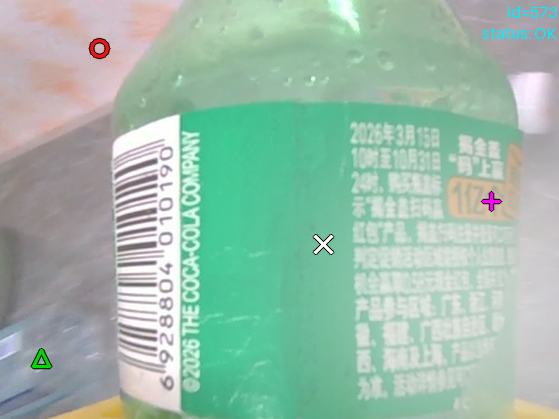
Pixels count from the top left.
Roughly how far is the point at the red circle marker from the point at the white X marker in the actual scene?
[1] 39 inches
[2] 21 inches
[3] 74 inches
[2] 21 inches
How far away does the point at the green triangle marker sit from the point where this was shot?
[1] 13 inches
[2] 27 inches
[1] 13 inches
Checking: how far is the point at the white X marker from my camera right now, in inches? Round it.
2 inches
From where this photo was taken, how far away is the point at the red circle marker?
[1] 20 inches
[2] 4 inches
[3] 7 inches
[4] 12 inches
[1] 20 inches
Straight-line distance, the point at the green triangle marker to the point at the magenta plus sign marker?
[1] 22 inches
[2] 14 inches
[2] 14 inches
